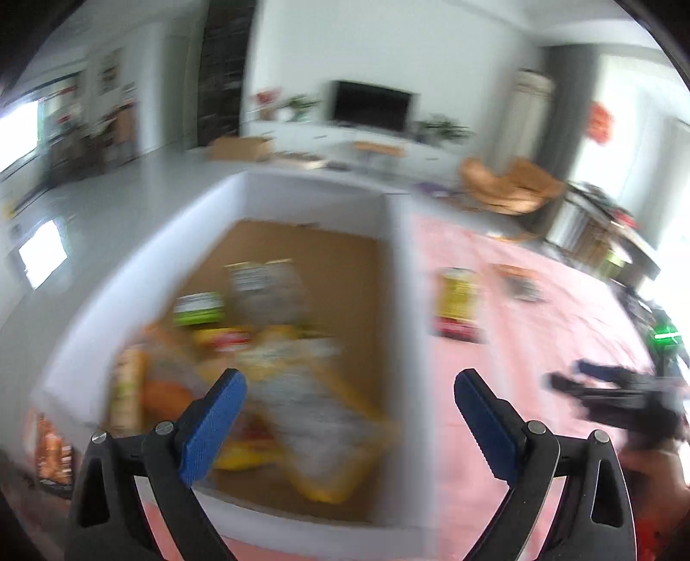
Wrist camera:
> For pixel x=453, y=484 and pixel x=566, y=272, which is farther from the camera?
Pixel x=566, y=272.
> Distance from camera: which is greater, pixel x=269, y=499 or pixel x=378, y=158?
Pixel x=378, y=158.
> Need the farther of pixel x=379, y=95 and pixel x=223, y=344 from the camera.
Pixel x=379, y=95.
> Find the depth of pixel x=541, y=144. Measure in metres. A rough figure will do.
1.84 meters.
